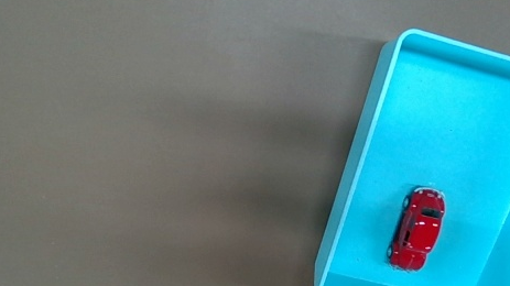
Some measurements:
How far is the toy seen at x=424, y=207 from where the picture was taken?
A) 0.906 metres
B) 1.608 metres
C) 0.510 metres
C
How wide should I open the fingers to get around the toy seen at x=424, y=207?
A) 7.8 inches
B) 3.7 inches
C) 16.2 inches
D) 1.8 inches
D
